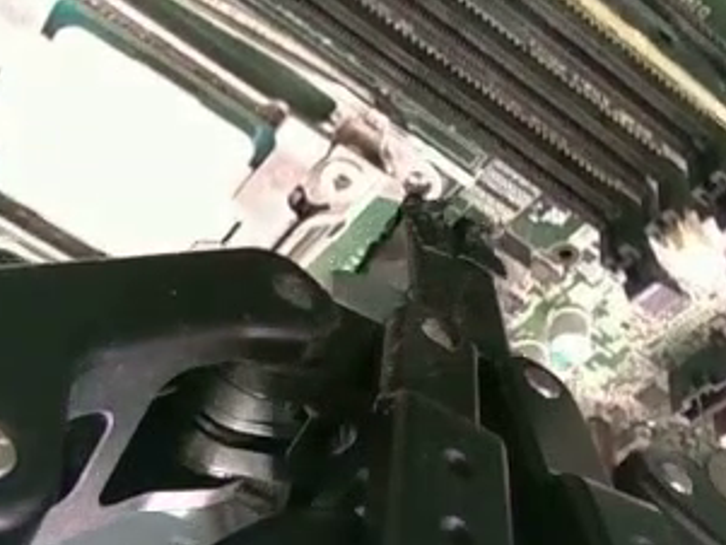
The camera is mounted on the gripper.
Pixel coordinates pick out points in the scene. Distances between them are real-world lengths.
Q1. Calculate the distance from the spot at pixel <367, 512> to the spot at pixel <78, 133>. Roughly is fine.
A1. approximately 0.11 meters

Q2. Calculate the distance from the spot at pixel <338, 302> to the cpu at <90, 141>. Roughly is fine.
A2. approximately 0.07 meters

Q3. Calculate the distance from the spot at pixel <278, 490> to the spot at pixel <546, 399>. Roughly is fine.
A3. approximately 0.04 meters

